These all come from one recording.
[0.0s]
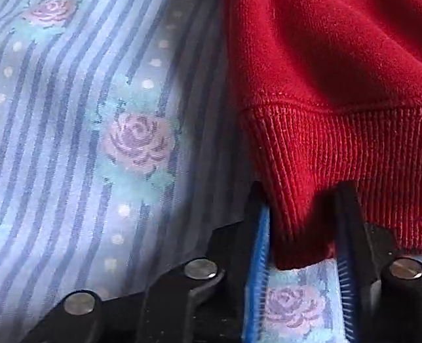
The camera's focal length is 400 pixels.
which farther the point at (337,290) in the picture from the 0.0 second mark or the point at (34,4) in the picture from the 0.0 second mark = The point at (34,4) in the picture from the 0.0 second mark.
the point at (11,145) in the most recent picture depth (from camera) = 12 cm.
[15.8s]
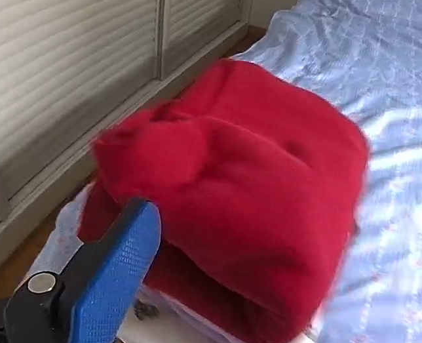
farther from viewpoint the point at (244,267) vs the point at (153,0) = The point at (153,0).
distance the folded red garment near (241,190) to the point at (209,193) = 2 cm.
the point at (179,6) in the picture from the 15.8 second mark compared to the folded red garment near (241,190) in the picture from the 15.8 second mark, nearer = The folded red garment near (241,190) in the picture from the 15.8 second mark.
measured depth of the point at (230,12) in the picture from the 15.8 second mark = 211 cm.
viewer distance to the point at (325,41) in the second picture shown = 96 cm.
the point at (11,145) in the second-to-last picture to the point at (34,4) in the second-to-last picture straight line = 6 cm.
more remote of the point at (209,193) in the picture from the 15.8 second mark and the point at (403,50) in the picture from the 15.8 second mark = The point at (403,50) in the picture from the 15.8 second mark.
